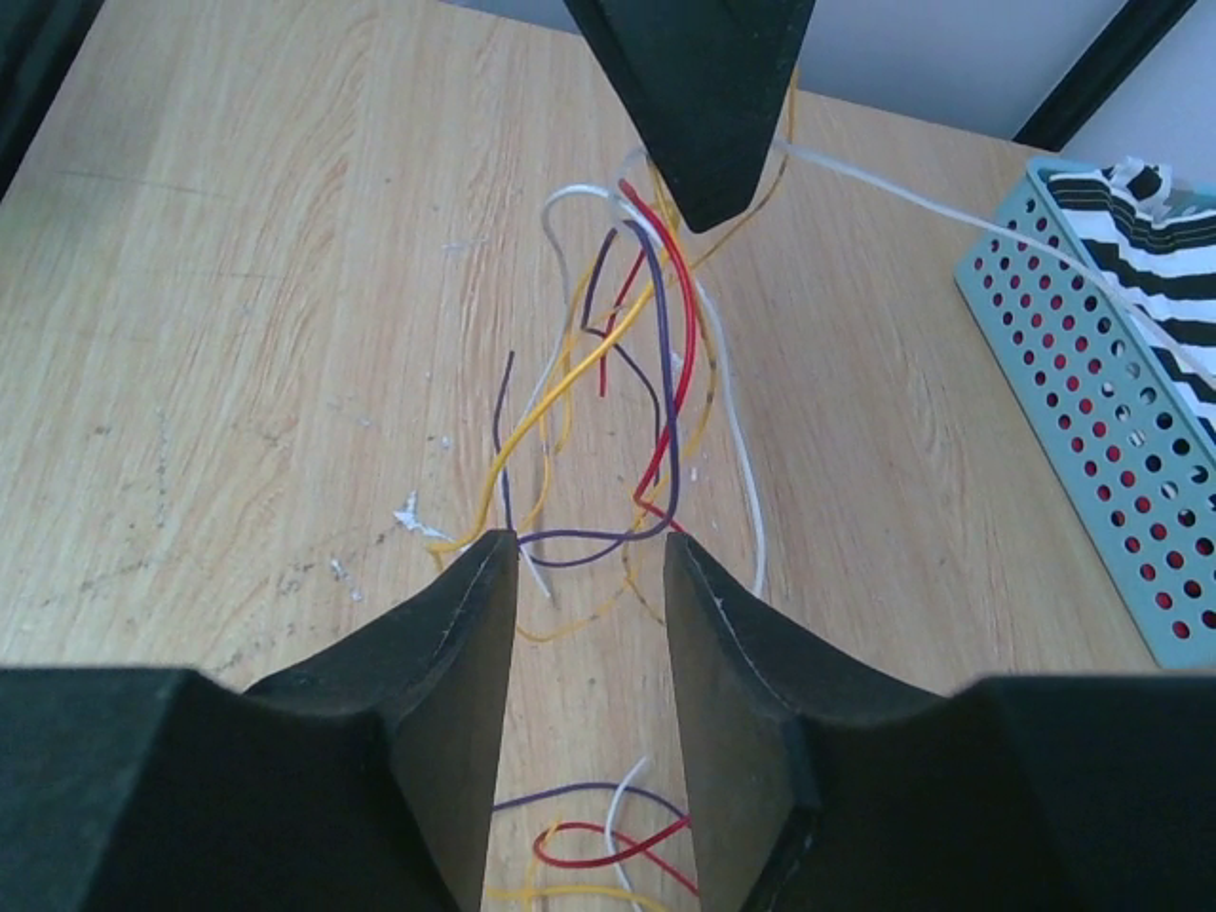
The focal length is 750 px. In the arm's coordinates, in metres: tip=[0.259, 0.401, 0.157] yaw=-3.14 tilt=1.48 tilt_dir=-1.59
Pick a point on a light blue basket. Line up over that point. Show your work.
Light blue basket: pixel (1129, 451)
Going straight down, the gripper lands at: (490, 734)
Offset right in the picture ≈ 0.302 m
Offset up in the picture ≈ 0.148 m
Picture right, in the arm's axes = (cos(yaw), sin(yaw)) = (cos(-3.14), sin(-3.14)) = (-1.000, -0.002)
Picture up, in the arm's axes = (-sin(yaw), cos(yaw)) = (0.002, -1.000)
Move = offset right × picture right + offset up × picture up = 0.302 × (-1.000, -0.002) + 0.148 × (0.002, -1.000) = (-0.302, -0.149) m
Goal = tip + move = (0.259, 0.401) + (-0.302, -0.149) = (-0.043, 0.252) m
Length of the move = √((-0.302)² + (-0.149)²) = 0.337 m
Lined up before moving (within 0.02 m)? 0.337 ≥ 0.02, so no
